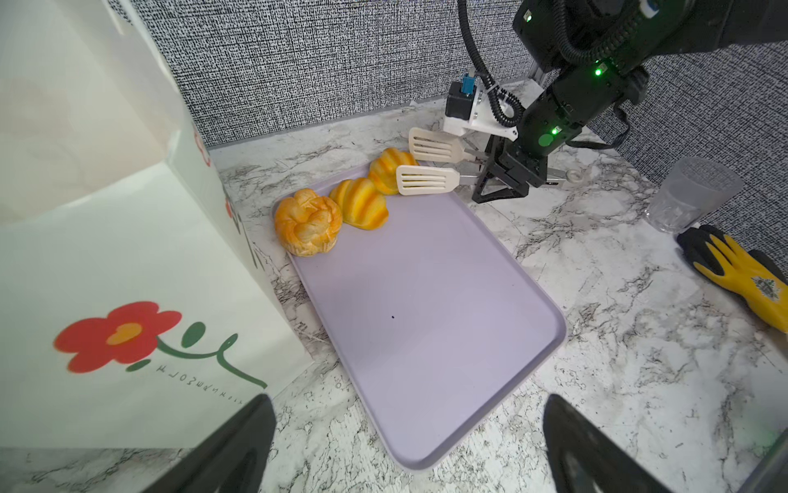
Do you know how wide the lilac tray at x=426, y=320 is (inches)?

around 10.6 inches

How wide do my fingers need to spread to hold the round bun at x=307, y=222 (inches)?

around 3.3 inches

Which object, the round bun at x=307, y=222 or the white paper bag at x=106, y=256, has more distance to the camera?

the round bun

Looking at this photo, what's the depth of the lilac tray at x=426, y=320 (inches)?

around 13.5 inches

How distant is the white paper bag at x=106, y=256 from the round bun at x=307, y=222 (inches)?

around 10.1 inches

